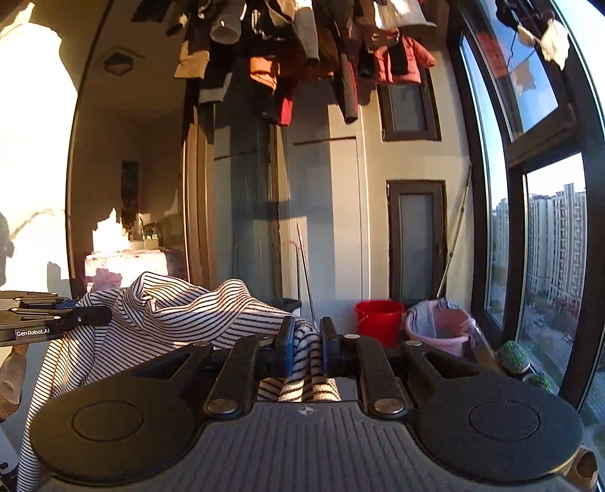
At which pixel can you see a red bucket, and how far away, in m? Answer: column 378, row 322, 1.7 m
Depth estimate for the spot at pixel column 500, row 225, please. A rough figure will do. Answer: 1.5 m
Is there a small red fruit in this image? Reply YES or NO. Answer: NO
Estimate the camera's range to the spot at pixel column 541, row 168. A rough figure will do. Answer: 0.8 m
